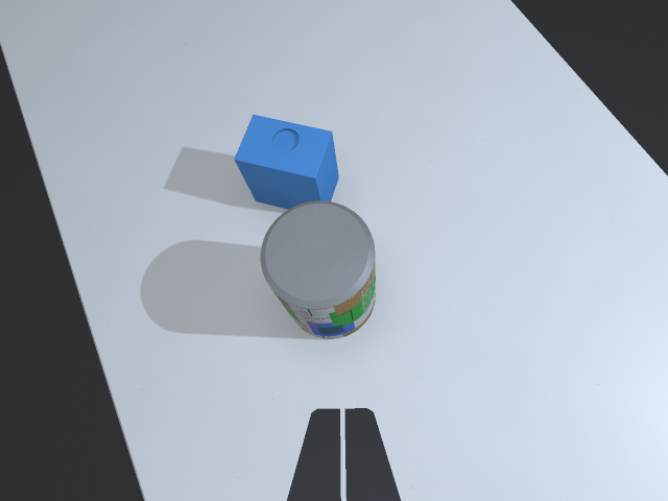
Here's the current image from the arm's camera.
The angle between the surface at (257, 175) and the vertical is 0 deg.
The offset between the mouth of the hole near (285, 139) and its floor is 0.3 cm.
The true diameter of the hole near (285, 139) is 2.2 cm.
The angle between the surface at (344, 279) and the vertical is 90 deg.
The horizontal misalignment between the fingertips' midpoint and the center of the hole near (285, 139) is 21.9 cm.
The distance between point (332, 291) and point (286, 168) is 12.1 cm.
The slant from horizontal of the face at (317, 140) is 0 deg.
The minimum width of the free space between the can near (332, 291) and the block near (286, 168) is 3.5 cm.
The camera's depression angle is 69 deg.
